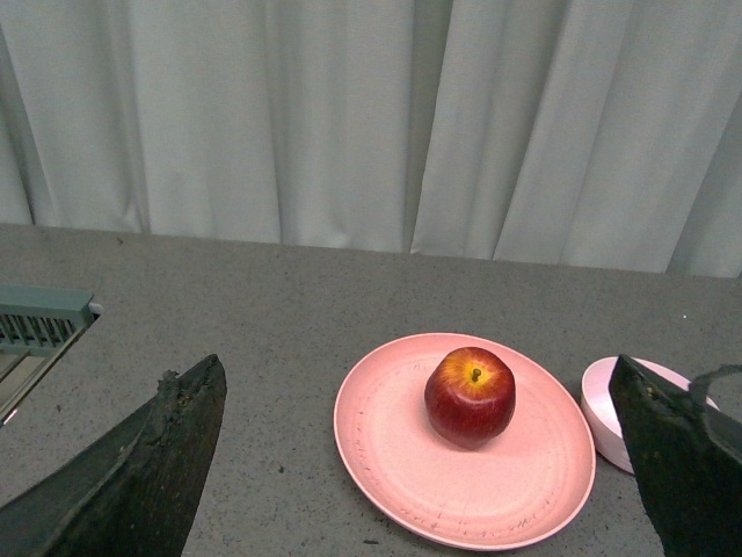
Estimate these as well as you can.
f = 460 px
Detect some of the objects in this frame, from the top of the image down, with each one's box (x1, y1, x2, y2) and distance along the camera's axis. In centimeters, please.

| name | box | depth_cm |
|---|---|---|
| white curtain | [0, 0, 742, 277] | 60.2 |
| green dish rack | [0, 284, 97, 427] | 59.2 |
| pink plate | [334, 333, 596, 550] | 38.7 |
| red apple | [424, 347, 516, 449] | 38.0 |

